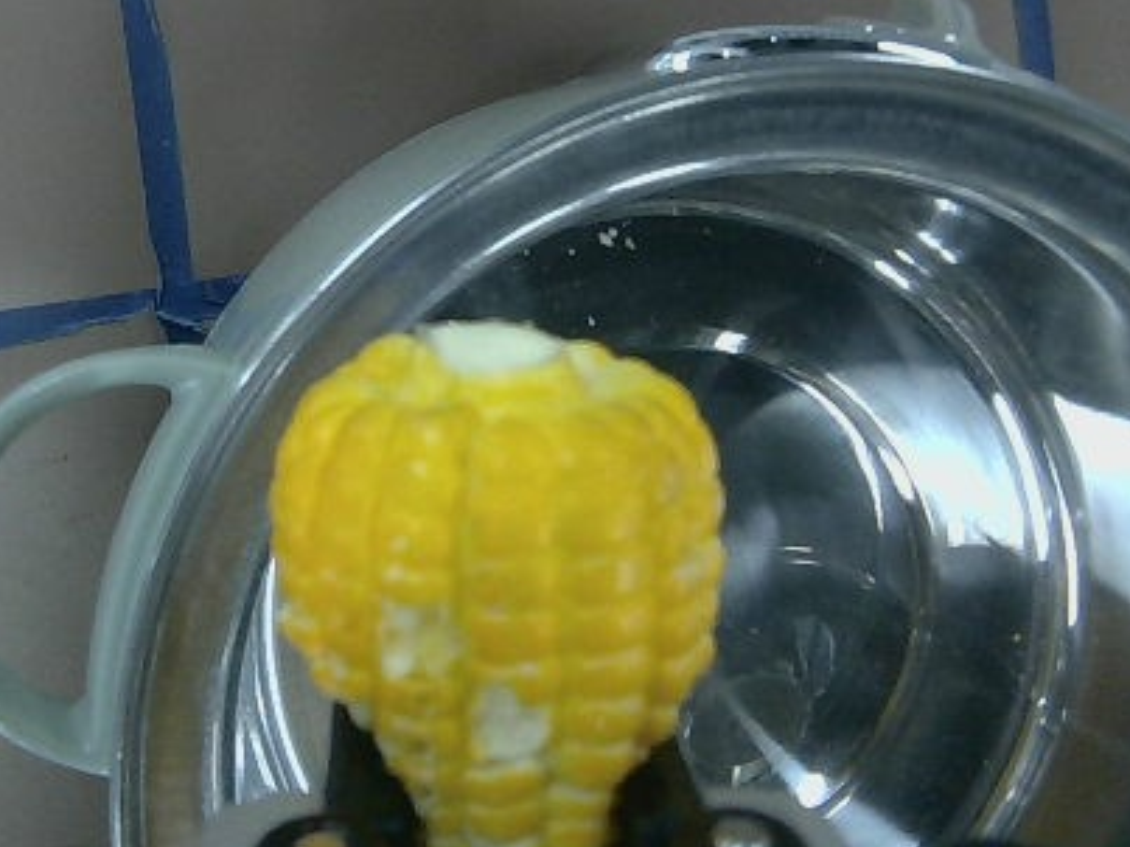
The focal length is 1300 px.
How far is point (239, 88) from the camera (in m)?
0.337
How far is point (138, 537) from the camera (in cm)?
21.2
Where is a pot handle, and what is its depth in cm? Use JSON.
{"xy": [65, 730], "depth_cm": 21.7}
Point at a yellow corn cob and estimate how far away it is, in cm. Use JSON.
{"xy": [497, 503], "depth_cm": 12.0}
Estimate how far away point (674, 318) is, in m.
0.309
